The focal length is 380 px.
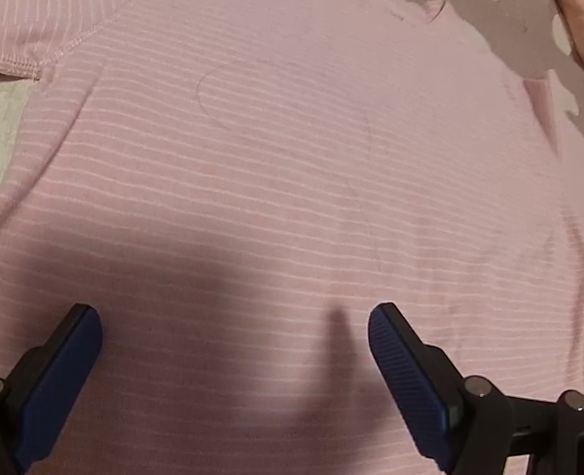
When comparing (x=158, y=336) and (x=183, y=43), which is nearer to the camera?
(x=158, y=336)

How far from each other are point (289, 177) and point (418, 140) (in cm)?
8.7

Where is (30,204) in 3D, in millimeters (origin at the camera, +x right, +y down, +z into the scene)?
(-88, -10, 107)

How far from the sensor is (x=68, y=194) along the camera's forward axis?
4.49 inches

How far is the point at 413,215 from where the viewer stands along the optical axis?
17.5 cm

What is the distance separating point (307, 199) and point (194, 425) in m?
0.095

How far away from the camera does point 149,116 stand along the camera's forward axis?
5.37 inches

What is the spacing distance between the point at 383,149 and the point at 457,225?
2.20 inches

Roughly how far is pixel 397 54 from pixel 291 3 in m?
0.074

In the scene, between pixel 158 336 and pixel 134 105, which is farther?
pixel 134 105

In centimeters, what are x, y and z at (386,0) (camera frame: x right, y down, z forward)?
(7.7, -17.3, 23.9)

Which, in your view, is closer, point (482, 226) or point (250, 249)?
point (250, 249)

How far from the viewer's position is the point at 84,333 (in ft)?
0.304

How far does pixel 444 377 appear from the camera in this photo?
3.28 inches

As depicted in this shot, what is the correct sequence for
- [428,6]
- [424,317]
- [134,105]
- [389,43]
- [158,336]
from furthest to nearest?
[428,6]
[389,43]
[424,317]
[134,105]
[158,336]

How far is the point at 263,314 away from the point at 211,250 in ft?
0.095

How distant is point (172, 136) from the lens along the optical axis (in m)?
0.138

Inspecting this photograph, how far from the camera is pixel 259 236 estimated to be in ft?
0.459

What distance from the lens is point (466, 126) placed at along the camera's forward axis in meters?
0.222

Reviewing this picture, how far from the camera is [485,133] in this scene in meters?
0.230

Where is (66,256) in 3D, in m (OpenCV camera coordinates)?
(-0.073, 0.007, 0.108)

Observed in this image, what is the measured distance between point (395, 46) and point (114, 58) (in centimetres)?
17.5

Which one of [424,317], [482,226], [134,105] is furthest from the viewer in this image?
[482,226]
